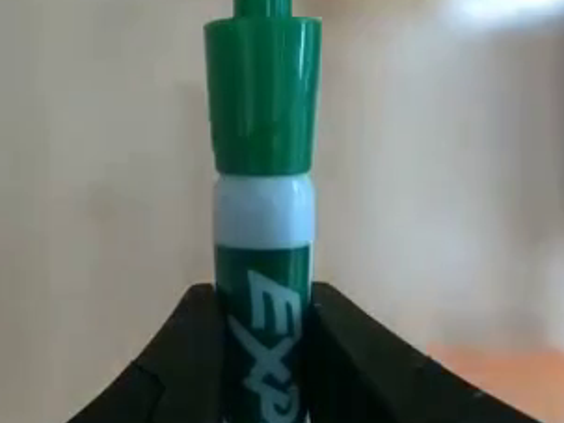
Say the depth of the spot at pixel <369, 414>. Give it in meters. 0.071 meters.
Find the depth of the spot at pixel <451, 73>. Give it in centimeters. 28.6 centimeters.
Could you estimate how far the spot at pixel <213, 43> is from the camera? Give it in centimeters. 9.3 centimeters.
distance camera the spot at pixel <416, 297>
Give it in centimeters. 26.8 centimeters.
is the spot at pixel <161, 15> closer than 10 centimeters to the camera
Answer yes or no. No.
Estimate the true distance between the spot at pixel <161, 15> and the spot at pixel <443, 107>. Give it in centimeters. 13.4 centimeters.
